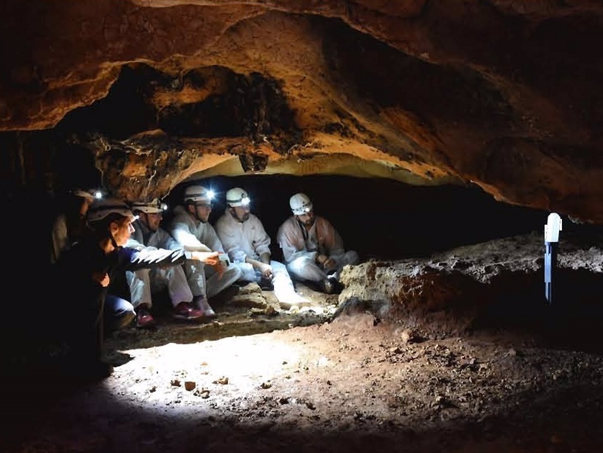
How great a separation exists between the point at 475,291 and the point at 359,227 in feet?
22.9

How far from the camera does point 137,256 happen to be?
5573 mm

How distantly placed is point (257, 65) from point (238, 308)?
14.6 ft

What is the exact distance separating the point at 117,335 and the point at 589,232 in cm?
751

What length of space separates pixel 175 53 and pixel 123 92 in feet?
8.91

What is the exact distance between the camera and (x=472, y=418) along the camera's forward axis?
3.39 m

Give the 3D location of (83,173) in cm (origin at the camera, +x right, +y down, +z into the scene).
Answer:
(-305, -75, 710)

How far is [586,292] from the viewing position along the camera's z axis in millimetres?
5568

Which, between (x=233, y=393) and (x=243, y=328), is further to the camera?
(x=243, y=328)

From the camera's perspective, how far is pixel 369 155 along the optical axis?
6.76 m

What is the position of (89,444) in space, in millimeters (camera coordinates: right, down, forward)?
(-1316, 1352, 3155)

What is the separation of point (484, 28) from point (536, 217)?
8935 millimetres

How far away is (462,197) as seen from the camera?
458 inches

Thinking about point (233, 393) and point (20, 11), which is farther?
point (233, 393)

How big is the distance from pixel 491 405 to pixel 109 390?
2.97m

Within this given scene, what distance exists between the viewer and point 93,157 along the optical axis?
271 inches

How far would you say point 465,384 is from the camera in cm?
403

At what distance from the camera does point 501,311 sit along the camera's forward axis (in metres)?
5.39

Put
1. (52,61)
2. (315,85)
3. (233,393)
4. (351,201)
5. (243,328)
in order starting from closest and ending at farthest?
1. (52,61)
2. (233,393)
3. (315,85)
4. (243,328)
5. (351,201)

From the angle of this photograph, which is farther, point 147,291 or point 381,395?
point 147,291

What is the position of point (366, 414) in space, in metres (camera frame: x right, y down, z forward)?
(0.46, 1.31, 3.58)

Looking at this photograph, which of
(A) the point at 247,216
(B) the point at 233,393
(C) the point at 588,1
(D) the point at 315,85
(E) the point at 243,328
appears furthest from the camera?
(A) the point at 247,216

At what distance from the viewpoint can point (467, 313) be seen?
17.9ft
